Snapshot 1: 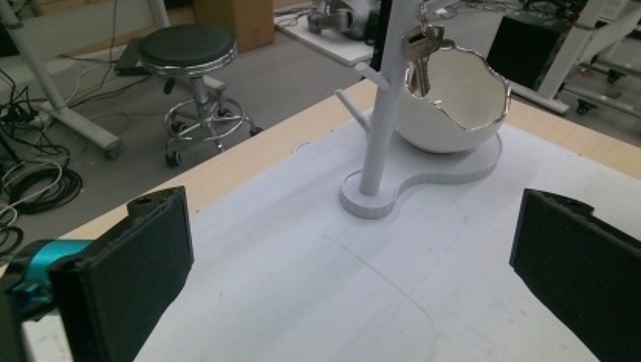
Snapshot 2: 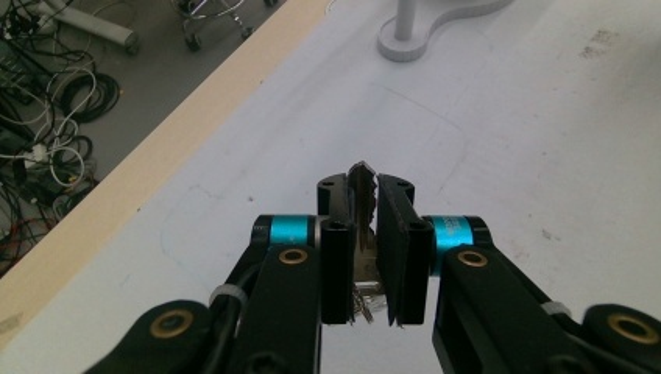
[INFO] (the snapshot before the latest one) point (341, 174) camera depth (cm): 38
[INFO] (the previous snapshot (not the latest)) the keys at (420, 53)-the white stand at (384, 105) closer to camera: keys
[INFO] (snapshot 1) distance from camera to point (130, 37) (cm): 208
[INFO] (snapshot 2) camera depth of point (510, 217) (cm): 31
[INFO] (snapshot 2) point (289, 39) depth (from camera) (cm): 45
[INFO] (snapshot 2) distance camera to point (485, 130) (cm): 35
